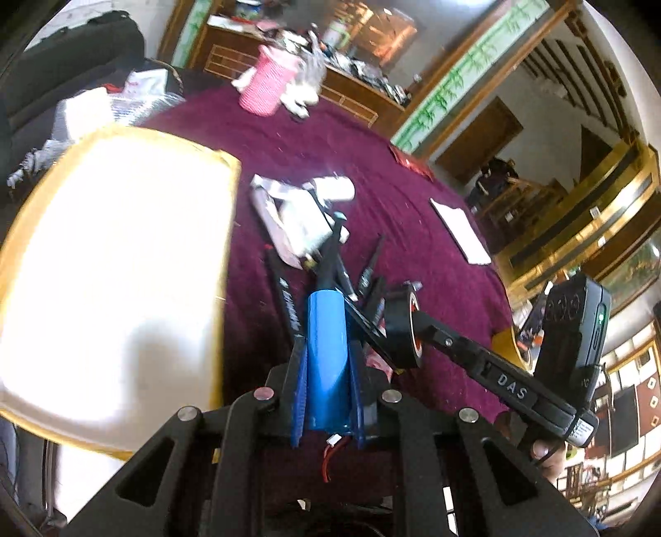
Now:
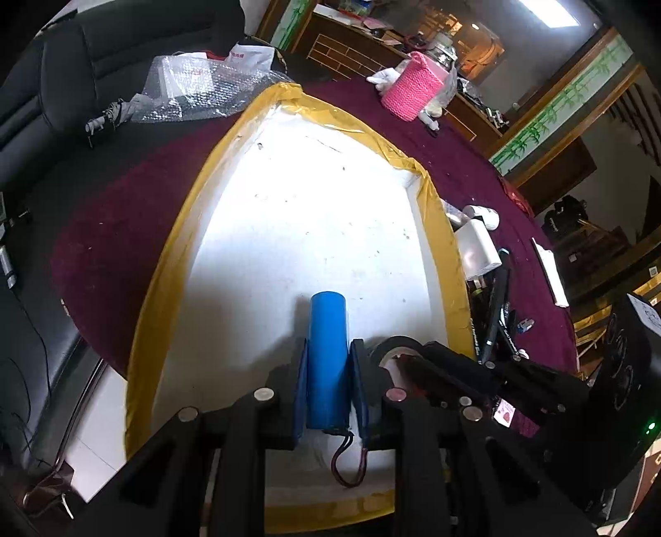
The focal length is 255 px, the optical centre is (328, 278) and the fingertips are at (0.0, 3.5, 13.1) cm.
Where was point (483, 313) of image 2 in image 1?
[314, 286]
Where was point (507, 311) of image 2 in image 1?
[367, 279]
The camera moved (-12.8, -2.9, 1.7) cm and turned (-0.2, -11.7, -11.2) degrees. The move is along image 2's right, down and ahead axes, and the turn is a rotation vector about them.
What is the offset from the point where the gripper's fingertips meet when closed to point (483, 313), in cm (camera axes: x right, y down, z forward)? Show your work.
In image 1: (314, 286)
Lens distortion: too large to triangulate
Estimated depth ≈ 23.5 cm
Right of the camera ≈ 16.6 cm
Down from the camera ≈ 3.7 cm
From the fingertips = (right, down, depth) - fingertips = (16.6, 3.7, 23.5) - (0.0, 3.5, 13.1) = (16.6, 0.2, 10.4) cm
Between the fingers? no
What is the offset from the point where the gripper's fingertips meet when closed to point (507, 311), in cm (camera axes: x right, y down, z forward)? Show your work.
In image 1: (367, 279)
Lens distortion: too large to triangulate
Estimated depth ≈ 26.9 cm
Right of the camera ≈ 23.2 cm
Down from the camera ≈ 4.2 cm
From the fingertips = (right, down, depth) - fingertips = (23.2, 4.2, 26.9) - (0.0, 3.5, 13.1) = (23.2, 0.7, 13.8) cm
Between the fingers? no
